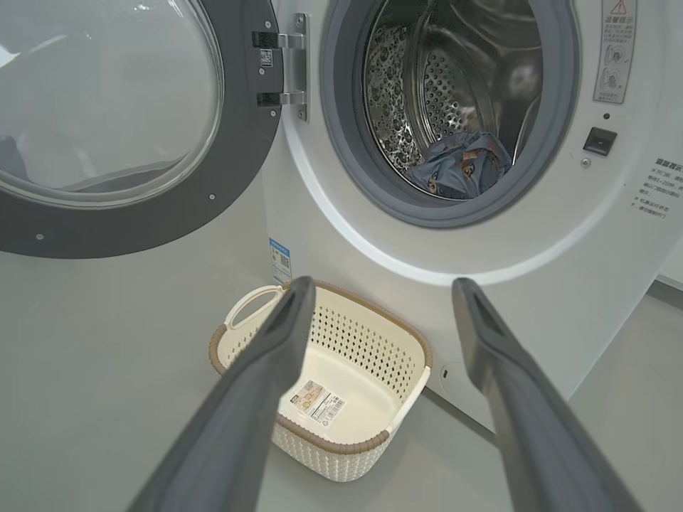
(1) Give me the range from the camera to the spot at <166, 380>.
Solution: 618 millimetres
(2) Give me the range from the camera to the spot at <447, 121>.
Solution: 849 millimetres
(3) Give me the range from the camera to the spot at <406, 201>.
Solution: 489 millimetres
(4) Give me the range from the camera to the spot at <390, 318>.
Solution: 556 millimetres
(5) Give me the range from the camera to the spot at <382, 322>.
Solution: 569 millimetres
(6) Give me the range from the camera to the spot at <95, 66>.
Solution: 369 millimetres
